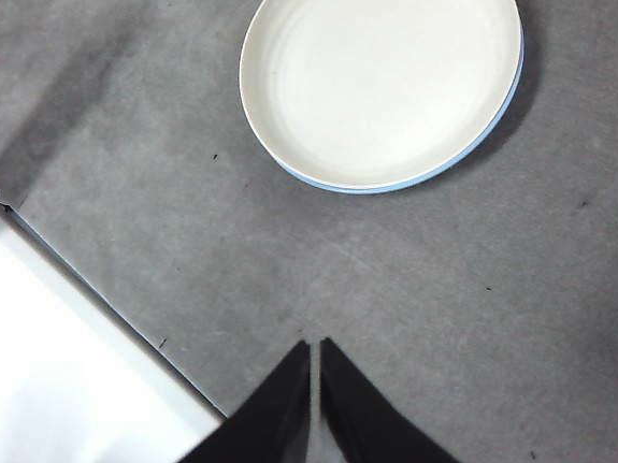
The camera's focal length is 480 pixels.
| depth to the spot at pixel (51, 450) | 383 millimeters |
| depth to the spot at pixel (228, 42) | 444 millimeters |
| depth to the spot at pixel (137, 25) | 489 millimeters |
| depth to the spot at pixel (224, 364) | 356 millimeters |
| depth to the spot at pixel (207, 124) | 425 millimeters |
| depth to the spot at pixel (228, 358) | 357 millimeters |
